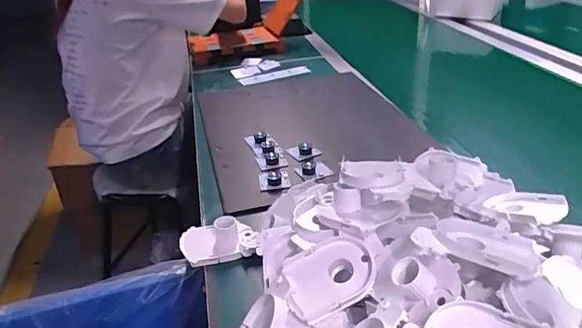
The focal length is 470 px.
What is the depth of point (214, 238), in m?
0.565
